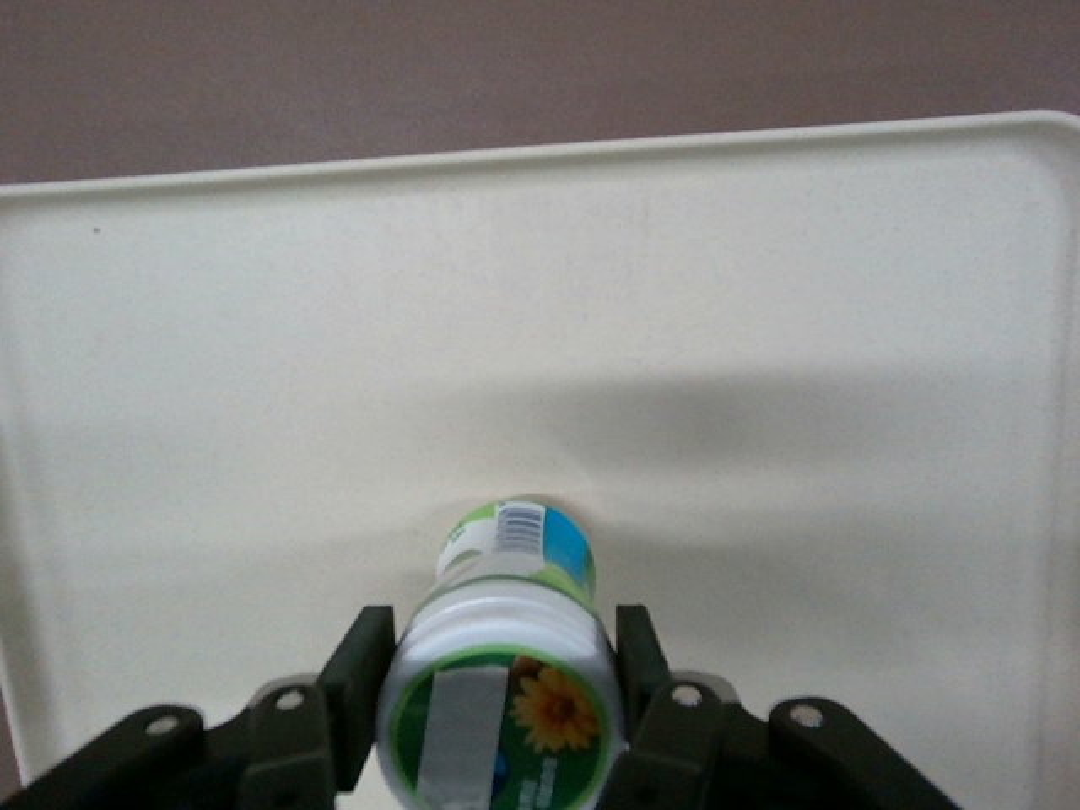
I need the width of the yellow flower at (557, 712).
about 1.4cm

